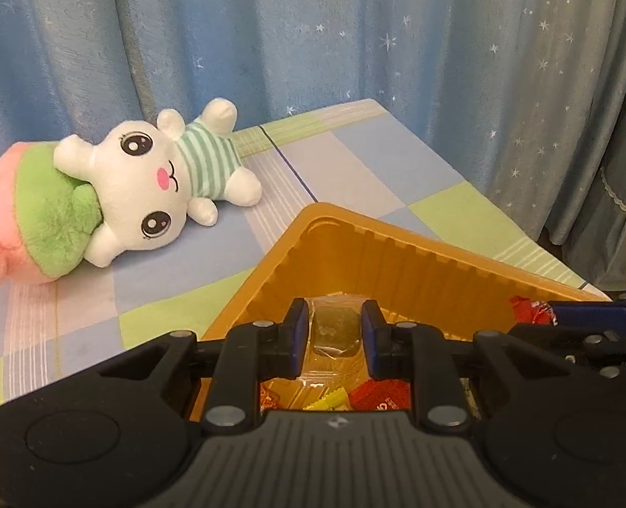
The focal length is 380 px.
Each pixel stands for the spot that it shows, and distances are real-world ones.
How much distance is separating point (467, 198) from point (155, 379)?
14.54 inches

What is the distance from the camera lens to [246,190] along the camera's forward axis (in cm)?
37.2

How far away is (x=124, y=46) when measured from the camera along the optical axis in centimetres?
39.8

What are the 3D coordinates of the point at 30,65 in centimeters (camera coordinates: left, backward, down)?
(43.6, -39.9, -26.7)

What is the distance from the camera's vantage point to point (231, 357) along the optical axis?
0.09 metres

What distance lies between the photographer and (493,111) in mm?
670

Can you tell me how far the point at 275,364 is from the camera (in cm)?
10.2

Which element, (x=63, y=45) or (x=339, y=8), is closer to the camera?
(x=63, y=45)

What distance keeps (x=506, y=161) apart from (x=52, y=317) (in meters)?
1.19

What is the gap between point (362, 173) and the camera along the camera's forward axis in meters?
0.41

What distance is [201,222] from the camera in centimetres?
36.8

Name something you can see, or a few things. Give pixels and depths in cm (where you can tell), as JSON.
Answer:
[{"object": "yellow wrapper", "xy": [328, 401], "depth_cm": 24.2}, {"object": "white plush rabbit", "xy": [153, 182], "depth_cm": 31.0}, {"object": "clear-wrapped candy", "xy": [334, 331]}, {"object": "red wrapper", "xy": [381, 396]}]

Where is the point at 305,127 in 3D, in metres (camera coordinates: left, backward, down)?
(0.011, -0.489, -0.169)

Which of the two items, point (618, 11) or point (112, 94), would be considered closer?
point (112, 94)

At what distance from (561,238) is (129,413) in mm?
1484

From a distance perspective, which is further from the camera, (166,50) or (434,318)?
(166,50)

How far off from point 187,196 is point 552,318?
313mm

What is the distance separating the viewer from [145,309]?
1.025 feet
